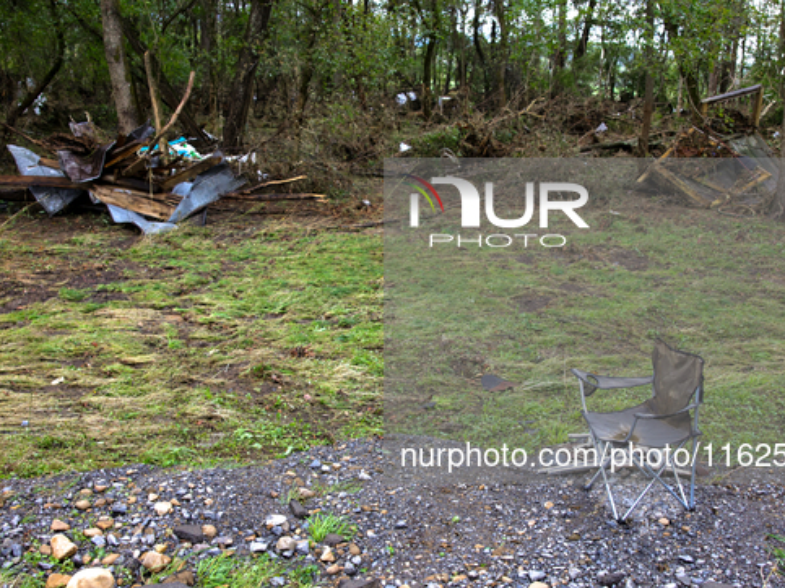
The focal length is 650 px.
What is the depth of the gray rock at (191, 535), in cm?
295.7
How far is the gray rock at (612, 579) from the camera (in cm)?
270.3
